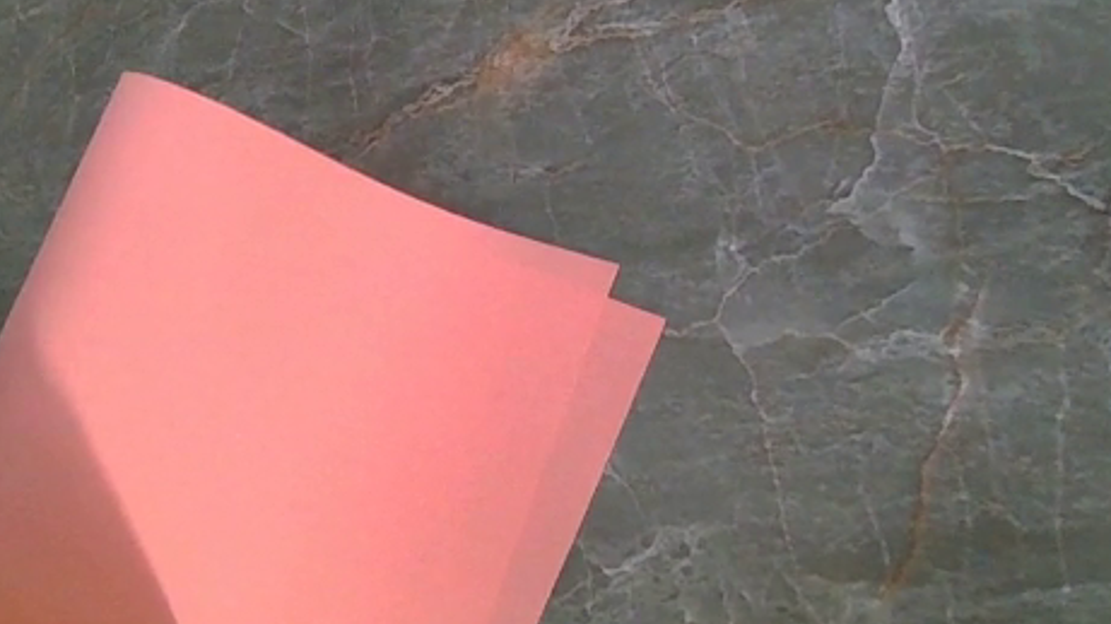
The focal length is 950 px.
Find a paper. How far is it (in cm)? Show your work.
Position in the image: (285, 434)
Opposite edges: (1, 336), (559, 563)
Apparent size = √((559 − 1)² + (563 − 336)²) = 602 px
Physical size ≈ 8.8 cm
Distance from the camera = focal length × physical size / apparent size = 950 × 8.8 / 602 = 13.9 cm
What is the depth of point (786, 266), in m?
0.135
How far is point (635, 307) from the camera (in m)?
0.142
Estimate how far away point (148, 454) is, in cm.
13.8
